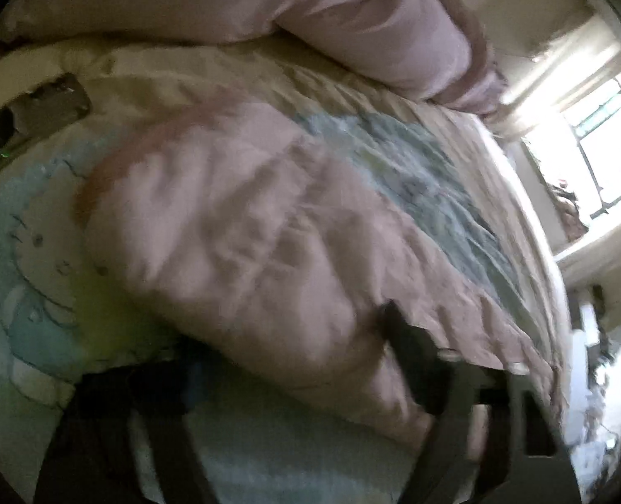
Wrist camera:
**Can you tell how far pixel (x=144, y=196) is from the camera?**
Estimated at 3.3 in.

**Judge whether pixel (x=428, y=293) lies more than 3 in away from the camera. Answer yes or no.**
Yes.

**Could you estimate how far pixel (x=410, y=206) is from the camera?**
9.4 in.

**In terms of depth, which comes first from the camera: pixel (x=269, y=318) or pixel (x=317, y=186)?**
Pixel (x=269, y=318), by the look of it.

